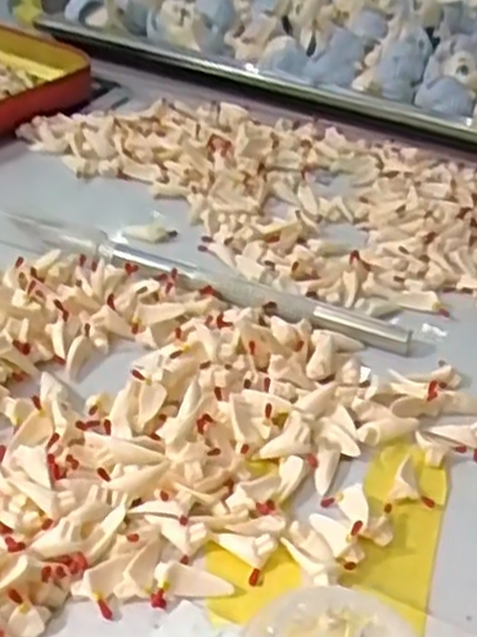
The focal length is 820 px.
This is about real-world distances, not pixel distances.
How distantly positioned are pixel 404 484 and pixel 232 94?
25.8 cm

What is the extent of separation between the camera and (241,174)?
0.319 metres

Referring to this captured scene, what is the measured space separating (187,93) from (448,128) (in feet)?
0.422

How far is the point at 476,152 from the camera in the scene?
358 millimetres

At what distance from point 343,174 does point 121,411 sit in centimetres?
17.7

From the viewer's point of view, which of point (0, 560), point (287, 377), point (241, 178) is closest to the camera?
point (0, 560)

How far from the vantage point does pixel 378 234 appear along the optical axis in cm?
29.7

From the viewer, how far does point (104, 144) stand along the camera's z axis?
1.108 feet

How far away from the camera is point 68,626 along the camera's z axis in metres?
0.156

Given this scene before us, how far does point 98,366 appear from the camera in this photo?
232mm

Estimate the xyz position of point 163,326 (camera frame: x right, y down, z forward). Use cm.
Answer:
(-2.1, 0.3, 24.0)

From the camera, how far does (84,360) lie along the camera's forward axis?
0.230 meters

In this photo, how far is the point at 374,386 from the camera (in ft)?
0.731

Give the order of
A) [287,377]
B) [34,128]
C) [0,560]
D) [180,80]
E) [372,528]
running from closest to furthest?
[0,560], [372,528], [287,377], [34,128], [180,80]

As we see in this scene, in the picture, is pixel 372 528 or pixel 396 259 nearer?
pixel 372 528

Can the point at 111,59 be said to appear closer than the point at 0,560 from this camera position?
No

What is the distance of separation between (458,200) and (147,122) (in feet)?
0.416

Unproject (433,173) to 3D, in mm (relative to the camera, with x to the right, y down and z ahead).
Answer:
(80, -58, 343)

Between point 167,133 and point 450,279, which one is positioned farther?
point 167,133

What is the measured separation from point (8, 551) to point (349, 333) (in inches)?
4.89

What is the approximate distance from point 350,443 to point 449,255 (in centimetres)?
11.0

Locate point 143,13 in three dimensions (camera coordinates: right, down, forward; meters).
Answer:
(-0.048, -0.154, 0.447)

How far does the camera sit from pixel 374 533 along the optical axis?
0.588 ft
